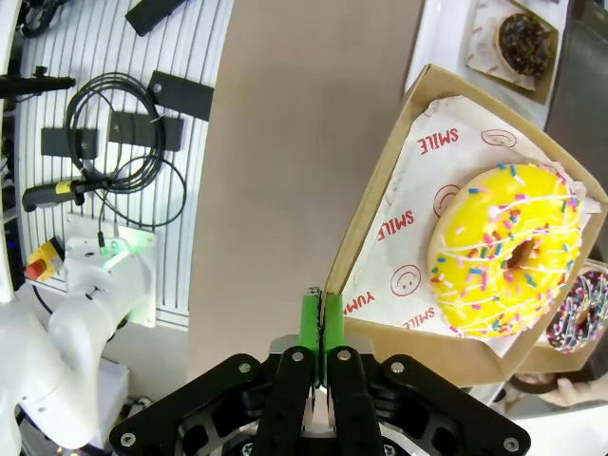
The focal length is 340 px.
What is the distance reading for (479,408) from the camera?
0.078 metres

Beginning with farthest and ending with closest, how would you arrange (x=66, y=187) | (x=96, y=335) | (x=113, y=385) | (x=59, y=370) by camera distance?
(x=113, y=385)
(x=66, y=187)
(x=96, y=335)
(x=59, y=370)

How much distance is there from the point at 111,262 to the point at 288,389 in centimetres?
62.4

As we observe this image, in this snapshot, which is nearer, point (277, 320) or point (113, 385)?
point (277, 320)

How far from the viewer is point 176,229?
65.0 cm

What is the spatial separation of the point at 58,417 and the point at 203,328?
293 millimetres

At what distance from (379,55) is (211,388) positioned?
438 mm

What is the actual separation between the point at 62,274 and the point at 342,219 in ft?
2.139

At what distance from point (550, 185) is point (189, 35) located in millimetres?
600

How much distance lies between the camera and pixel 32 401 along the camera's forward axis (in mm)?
310

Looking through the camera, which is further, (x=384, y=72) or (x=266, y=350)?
(x=266, y=350)

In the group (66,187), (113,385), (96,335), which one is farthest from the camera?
(113,385)

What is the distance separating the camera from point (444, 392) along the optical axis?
86 mm

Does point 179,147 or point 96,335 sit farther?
point 179,147

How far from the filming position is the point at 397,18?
1.257 feet

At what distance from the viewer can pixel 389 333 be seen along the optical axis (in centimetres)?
17.5

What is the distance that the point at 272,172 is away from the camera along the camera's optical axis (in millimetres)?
465

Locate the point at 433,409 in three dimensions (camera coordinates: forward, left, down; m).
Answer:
(0.083, -0.035, 0.048)

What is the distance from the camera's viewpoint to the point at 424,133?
0.138 meters

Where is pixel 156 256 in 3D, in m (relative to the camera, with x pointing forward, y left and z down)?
(0.672, 0.312, 0.044)

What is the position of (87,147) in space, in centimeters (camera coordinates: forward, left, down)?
(57.2, 43.2, -17.5)

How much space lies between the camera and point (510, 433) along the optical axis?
6.7 cm
